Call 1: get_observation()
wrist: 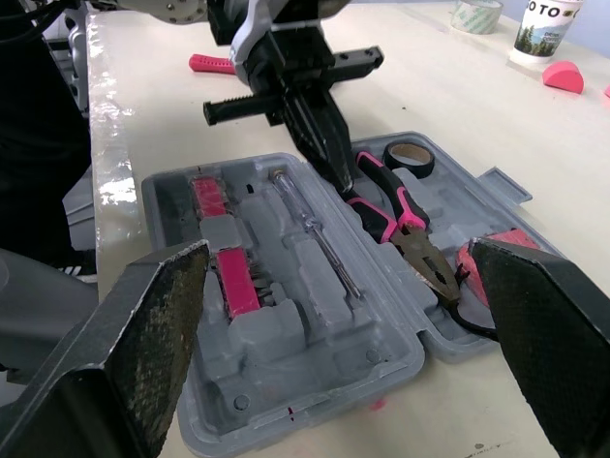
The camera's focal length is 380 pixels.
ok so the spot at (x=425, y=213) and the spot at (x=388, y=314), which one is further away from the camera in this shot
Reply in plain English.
The spot at (x=425, y=213).
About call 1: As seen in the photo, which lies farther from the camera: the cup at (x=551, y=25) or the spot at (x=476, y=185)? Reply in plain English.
The more distant is the cup at (x=551, y=25).
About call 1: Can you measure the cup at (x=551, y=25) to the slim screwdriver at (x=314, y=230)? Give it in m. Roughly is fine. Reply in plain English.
Around 0.51m, point to point.
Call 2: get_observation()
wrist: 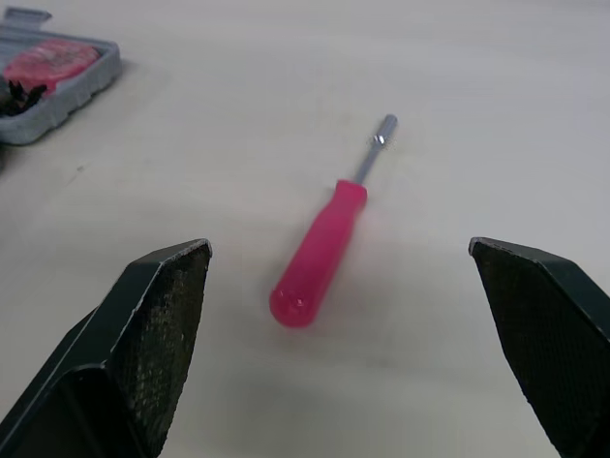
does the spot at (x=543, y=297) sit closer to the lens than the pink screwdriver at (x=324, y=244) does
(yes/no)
yes
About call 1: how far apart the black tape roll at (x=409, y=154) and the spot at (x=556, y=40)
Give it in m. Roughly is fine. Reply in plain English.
Estimated: 0.39m.
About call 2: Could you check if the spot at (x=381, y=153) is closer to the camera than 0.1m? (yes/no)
no
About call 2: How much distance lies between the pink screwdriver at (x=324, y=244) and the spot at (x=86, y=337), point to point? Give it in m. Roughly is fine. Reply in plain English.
They're about 0.13m apart.
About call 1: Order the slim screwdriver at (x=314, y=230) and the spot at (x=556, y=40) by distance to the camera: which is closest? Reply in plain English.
That would be the slim screwdriver at (x=314, y=230).
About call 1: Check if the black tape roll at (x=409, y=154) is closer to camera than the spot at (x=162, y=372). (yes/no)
no
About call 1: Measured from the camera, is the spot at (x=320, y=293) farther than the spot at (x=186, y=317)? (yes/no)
yes
